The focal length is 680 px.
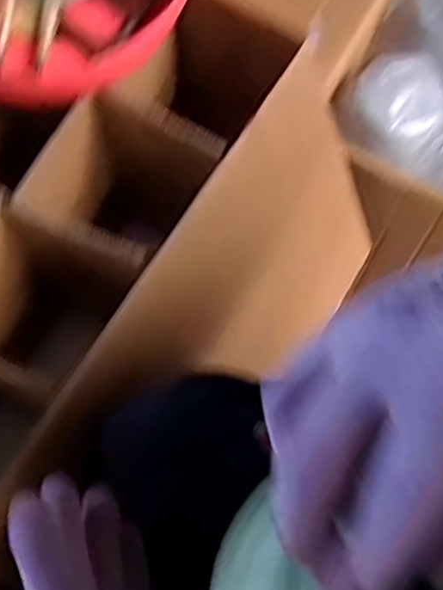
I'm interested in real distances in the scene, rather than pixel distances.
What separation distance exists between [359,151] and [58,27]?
306 millimetres

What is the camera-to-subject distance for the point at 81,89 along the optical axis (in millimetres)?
526

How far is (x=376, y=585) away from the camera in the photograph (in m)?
0.194

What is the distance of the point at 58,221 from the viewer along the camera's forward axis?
0.495 meters

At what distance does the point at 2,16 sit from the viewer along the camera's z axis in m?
0.557

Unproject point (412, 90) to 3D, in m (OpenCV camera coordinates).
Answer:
(0.185, -0.190, 0.745)

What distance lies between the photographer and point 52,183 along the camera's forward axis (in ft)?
1.666

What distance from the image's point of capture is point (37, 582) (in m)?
0.250

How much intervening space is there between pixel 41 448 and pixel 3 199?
0.633 ft

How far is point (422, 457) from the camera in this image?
0.620 ft

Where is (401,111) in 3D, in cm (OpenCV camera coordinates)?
(17.3, -17.0, 73.6)

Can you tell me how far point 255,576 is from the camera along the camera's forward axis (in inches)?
9.13

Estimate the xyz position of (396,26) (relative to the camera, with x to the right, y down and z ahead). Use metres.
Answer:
(0.188, -0.282, 0.846)

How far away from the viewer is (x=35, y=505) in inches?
10.97

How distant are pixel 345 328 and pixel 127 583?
6.84 inches

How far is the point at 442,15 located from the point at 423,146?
0.152 metres
